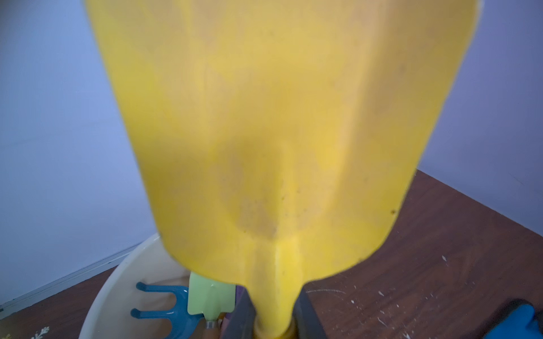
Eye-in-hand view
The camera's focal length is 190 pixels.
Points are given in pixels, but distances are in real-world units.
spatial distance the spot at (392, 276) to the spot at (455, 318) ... 10.3 centimeters.
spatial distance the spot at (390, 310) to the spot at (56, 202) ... 65.2 centimeters.
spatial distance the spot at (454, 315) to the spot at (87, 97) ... 70.7 centimeters.
